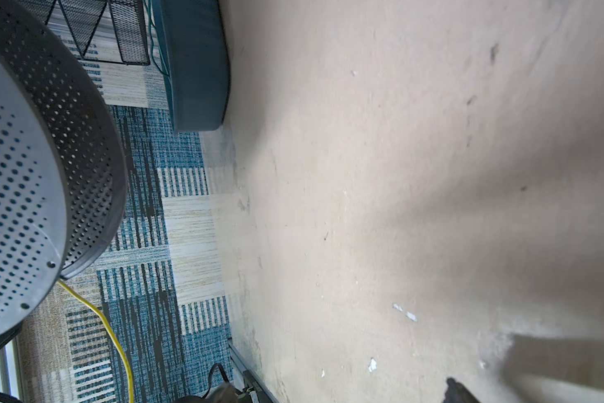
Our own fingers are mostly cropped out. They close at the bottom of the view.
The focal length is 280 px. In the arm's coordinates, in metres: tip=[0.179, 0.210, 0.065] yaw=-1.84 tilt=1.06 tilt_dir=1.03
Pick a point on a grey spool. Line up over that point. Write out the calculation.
Grey spool: at (29, 189)
Where the gripper would land: (439, 352)
Gap right in the image ≈ -0.130 m
Gap up in the image ≈ 0.063 m
Image right, in the arm's axes = (cos(yaw), sin(yaw)) = (cos(-1.84), sin(-1.84)) = (-0.266, -0.964)
Image up, in the arm's axes = (-sin(yaw), cos(yaw)) = (0.964, -0.266)
Move = gap right × image right + gap up × image up = -0.130 × (-0.266, -0.964) + 0.063 × (0.964, -0.266) = (0.095, 0.109) m
Target = tip + move = (0.179, 0.210) + (0.095, 0.109) = (0.274, 0.319) m
Distance to move = √(0.095² + 0.109²) = 0.145 m
Already lined up (within 0.02 m)? 0.145 ≥ 0.02, so no
